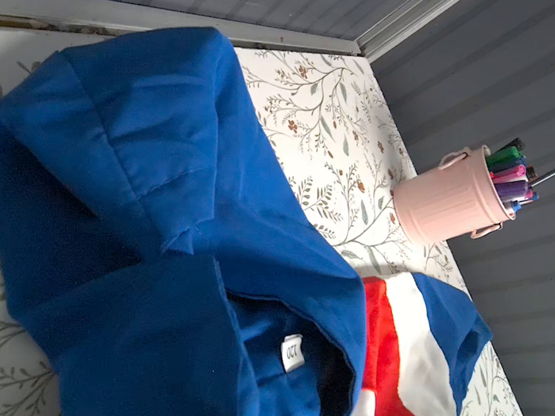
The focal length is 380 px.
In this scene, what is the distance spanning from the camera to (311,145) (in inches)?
16.72

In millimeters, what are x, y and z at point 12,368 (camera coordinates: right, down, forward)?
(-119, 67, 154)

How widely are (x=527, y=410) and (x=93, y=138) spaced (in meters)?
0.853

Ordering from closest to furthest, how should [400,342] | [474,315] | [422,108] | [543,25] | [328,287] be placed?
[328,287]
[400,342]
[474,315]
[543,25]
[422,108]

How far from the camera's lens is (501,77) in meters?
0.637

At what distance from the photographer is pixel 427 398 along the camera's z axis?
38.3cm

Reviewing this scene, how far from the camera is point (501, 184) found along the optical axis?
0.480 metres

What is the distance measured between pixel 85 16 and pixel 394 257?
403 mm

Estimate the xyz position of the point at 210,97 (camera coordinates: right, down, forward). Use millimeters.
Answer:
(-34, -50, 188)

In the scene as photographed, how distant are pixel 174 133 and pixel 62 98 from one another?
5.0cm

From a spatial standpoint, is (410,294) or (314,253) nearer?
(314,253)

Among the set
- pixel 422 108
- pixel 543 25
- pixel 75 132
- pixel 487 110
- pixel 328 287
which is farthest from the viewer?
pixel 422 108

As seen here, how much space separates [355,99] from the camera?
0.561m

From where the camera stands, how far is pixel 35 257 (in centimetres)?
16.3

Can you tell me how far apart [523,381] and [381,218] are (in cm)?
46.1

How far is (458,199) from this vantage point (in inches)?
19.41

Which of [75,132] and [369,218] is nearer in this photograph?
[75,132]

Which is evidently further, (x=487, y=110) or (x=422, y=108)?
(x=422, y=108)

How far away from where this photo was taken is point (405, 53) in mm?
700

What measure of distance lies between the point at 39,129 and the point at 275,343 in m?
0.153

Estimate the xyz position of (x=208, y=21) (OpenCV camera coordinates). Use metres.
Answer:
(-0.072, -0.176, 0.392)

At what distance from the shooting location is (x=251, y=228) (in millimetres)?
214

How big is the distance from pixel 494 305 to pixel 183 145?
0.711 m
